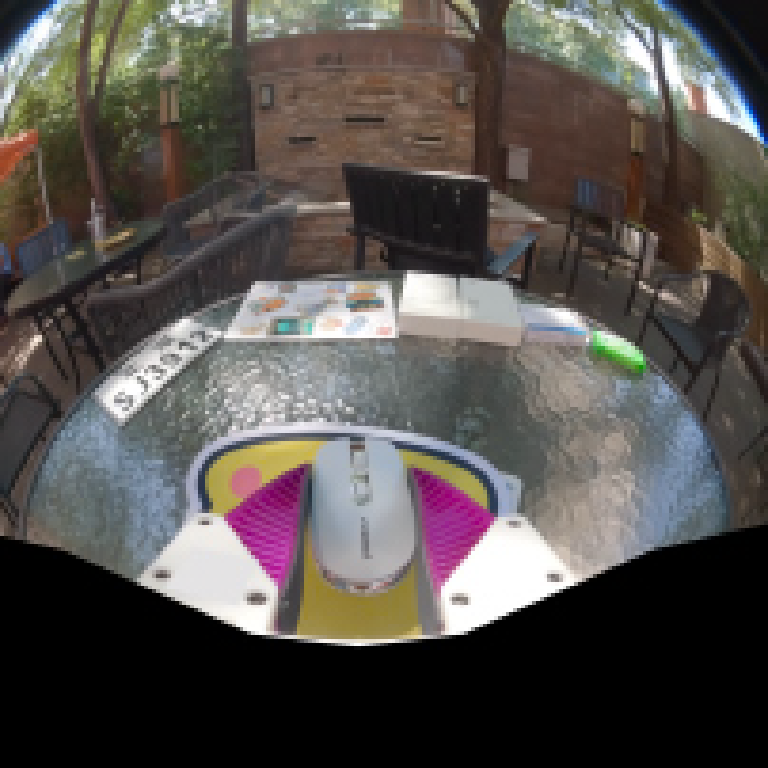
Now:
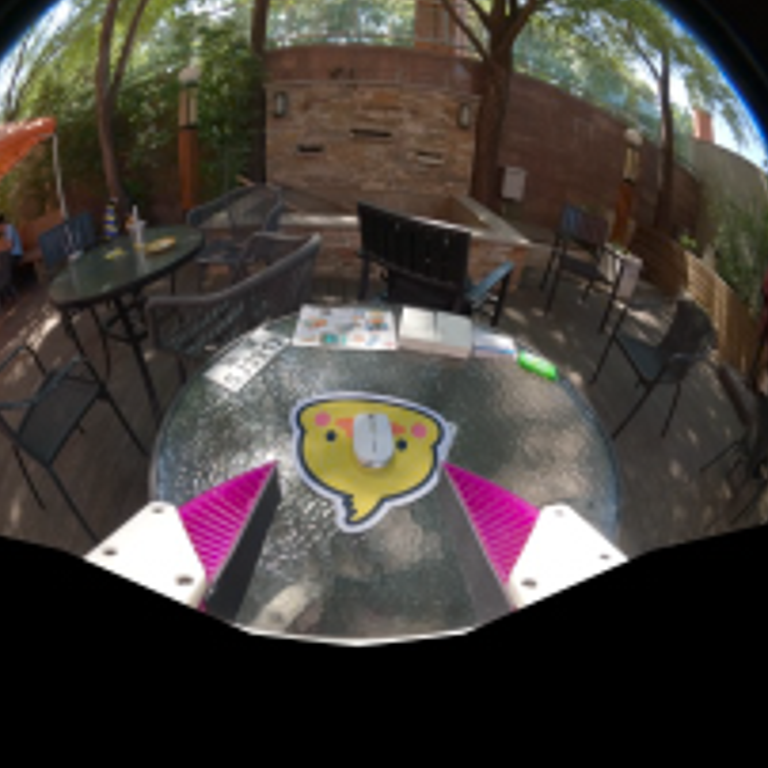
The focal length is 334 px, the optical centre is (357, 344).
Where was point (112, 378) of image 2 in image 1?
hidden
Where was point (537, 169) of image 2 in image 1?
[542, 147]
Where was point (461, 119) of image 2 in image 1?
[458, 99]
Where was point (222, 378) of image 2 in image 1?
[112, 398]
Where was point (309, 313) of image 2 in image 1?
[262, 292]
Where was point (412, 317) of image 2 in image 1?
[421, 285]
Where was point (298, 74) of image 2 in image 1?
[283, 64]
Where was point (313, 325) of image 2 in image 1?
[263, 307]
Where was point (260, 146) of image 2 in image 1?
[248, 141]
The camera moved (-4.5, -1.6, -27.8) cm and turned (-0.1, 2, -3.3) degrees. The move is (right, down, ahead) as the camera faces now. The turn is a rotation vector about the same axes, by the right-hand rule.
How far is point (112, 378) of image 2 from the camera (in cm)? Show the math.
Match in image 1: hidden, so can't triangulate
Depth by eye ≈ 154.0 cm
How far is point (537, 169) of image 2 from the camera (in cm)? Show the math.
Match in image 1: (542, 147)
Lens distortion: too large to triangulate
Depth by eye ≈ 368.9 cm
